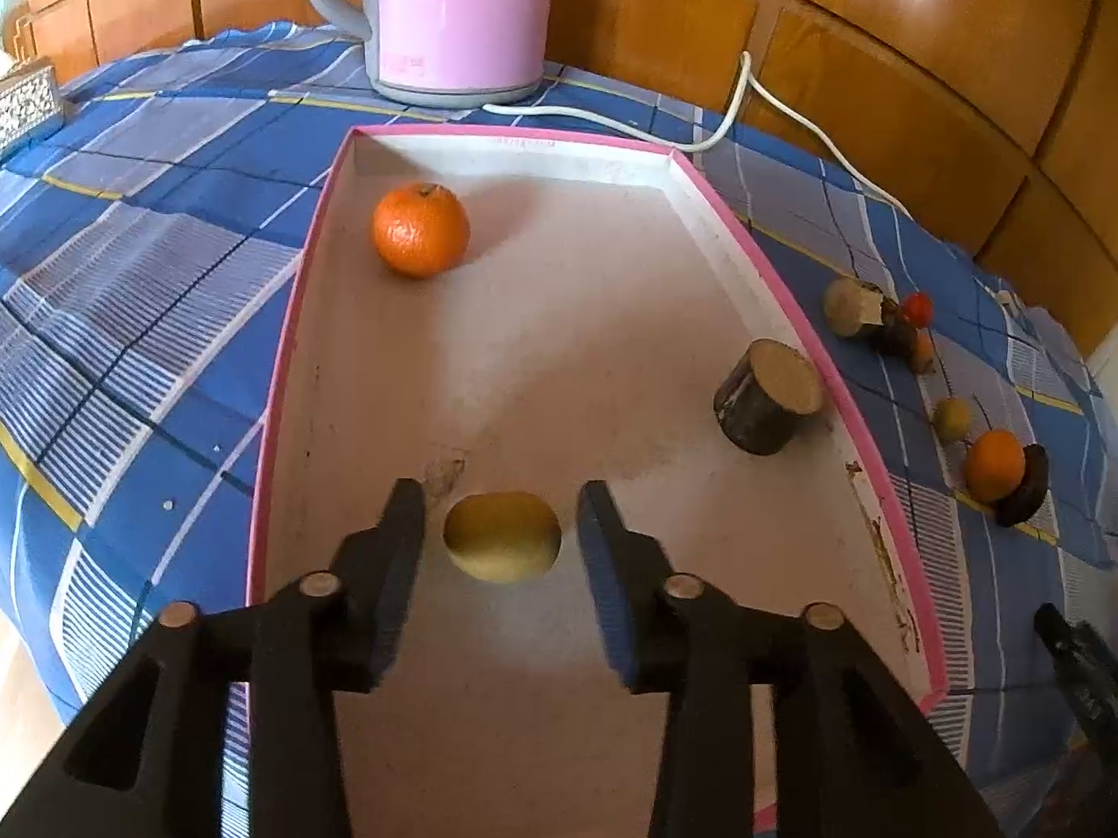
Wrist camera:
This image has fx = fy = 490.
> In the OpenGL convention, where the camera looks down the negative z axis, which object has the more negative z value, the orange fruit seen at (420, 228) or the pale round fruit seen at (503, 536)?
The orange fruit.
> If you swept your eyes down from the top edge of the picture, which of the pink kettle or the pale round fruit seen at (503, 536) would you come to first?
The pink kettle.
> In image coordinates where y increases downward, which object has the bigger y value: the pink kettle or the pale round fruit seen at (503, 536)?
The pale round fruit.
